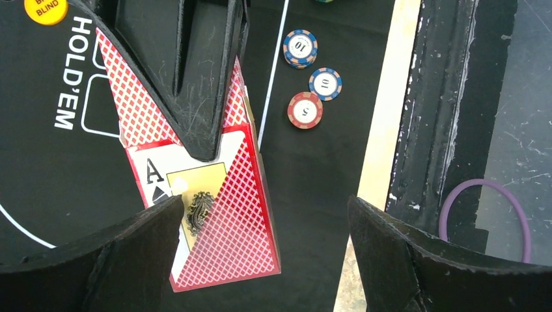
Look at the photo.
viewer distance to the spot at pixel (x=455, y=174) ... 33.8 cm
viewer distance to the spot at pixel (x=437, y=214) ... 33.9 cm
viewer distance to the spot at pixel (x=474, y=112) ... 33.8 cm
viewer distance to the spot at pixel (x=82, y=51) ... 33.6 cm
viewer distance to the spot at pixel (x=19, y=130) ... 33.7 cm
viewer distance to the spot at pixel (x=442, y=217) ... 33.7 cm
